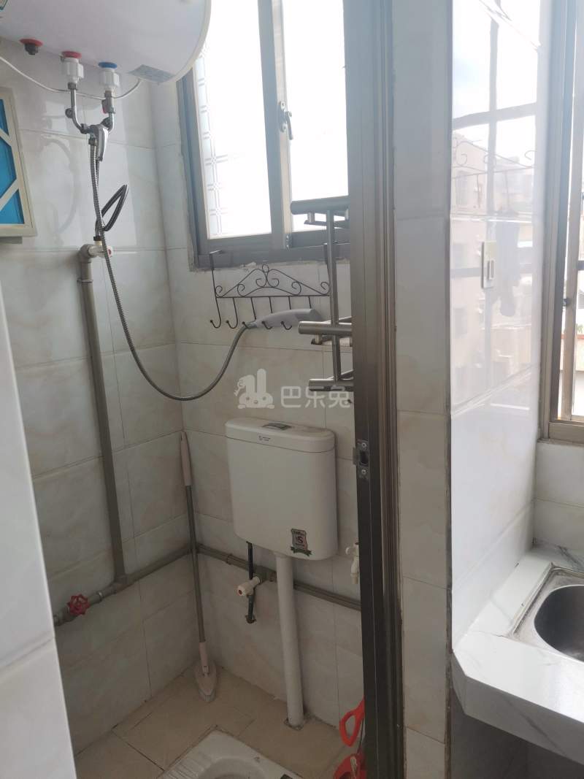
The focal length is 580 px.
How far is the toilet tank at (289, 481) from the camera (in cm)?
170.1
